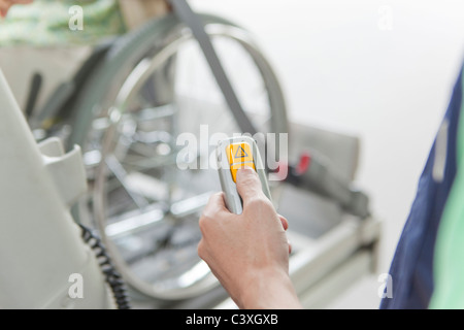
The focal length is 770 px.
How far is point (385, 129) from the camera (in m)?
1.886
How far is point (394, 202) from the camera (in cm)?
186.1
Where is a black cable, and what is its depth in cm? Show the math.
Location: (107, 268)
Edge pixels: (80, 224), (128, 308)
Apparent size = √((128 − 80)² + (308 − 224)²) = 97 px
Real size ≈ 14.6 cm
Depth = focal length × real size / apparent size = 770 × 14.6 / 97 = 115.9 cm
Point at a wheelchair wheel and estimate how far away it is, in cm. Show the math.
Location: (165, 145)
Edge pixels: (134, 288), (202, 15)
Apparent size = √((202 − 134)² + (288 − 15)²) = 281 px
Real size ≈ 63.0 cm
Depth = focal length × real size / apparent size = 770 × 63.0 / 281 = 172.6 cm
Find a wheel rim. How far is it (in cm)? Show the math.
Location: (165, 207)
Edge pixels: (142, 292), (184, 30)
Apparent size = √((184 − 142)² + (292 − 30)²) = 265 px
Real size ≈ 57.1 cm
Depth = focal length × real size / apparent size = 770 × 57.1 / 265 = 165.9 cm
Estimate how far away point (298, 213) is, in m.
1.883
